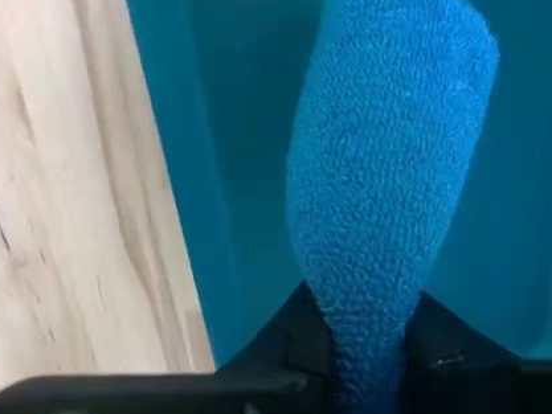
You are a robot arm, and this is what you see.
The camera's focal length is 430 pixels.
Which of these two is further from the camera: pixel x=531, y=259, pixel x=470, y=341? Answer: pixel x=531, y=259
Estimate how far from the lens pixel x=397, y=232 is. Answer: 93 millimeters
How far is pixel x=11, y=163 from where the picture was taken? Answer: 170 millimeters
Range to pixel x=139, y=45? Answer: 160 millimeters
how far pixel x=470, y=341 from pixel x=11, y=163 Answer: 172 millimeters
